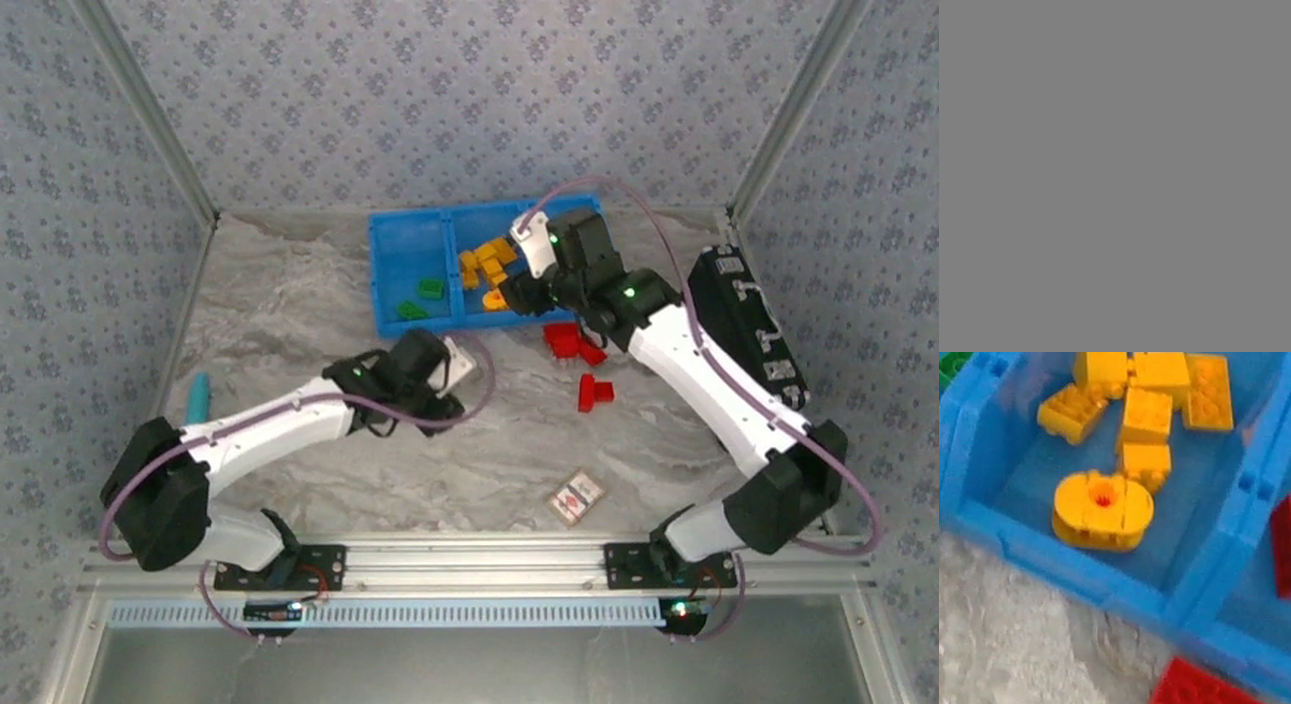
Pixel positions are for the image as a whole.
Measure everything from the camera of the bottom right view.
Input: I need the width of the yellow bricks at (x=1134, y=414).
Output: I'd estimate 35 millimeters.
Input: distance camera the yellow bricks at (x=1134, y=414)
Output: The yellow bricks at (x=1134, y=414) sits about 386 millimeters away.
